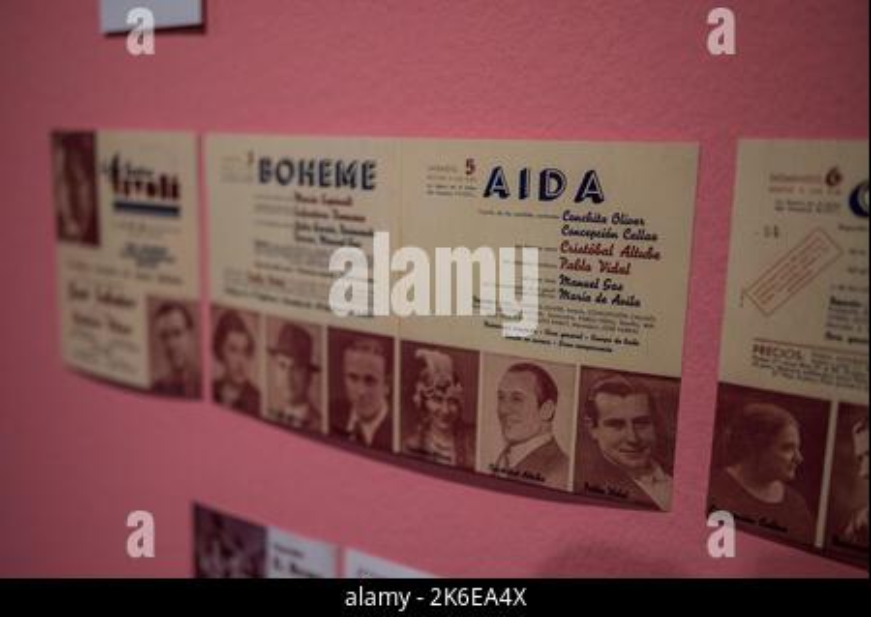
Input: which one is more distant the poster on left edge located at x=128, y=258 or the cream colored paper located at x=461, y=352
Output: poster on left edge
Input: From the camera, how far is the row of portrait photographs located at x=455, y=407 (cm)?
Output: 44.5
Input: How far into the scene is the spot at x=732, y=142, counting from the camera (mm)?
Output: 386
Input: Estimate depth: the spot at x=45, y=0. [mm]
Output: 520
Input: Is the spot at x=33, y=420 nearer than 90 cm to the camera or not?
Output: Yes
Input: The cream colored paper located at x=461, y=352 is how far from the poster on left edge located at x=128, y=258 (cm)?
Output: 20.3
